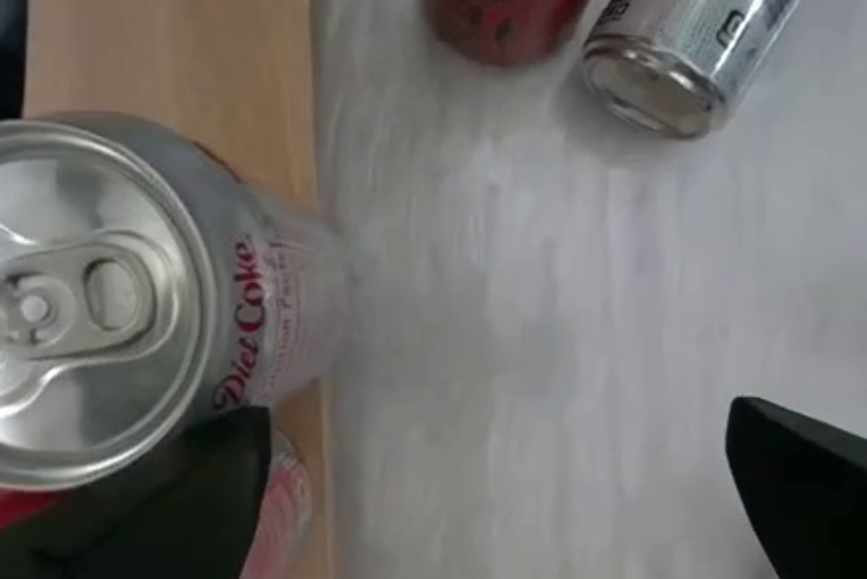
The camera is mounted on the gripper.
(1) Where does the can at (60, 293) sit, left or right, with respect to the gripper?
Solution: left
